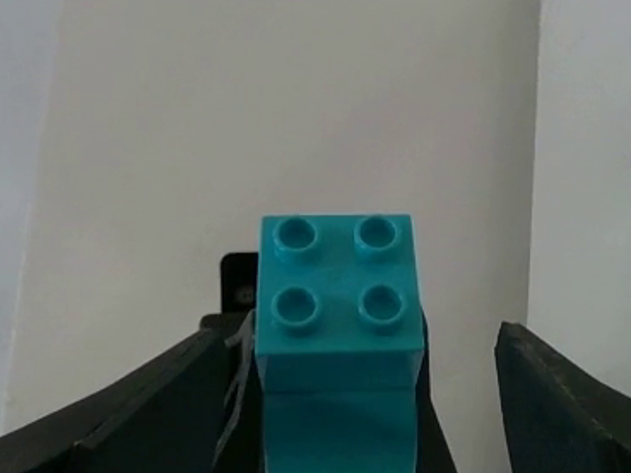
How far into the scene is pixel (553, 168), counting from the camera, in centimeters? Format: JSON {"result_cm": 66.5}
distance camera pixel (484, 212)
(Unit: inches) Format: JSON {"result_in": 30.8}
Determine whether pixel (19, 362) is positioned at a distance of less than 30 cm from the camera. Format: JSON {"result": false}
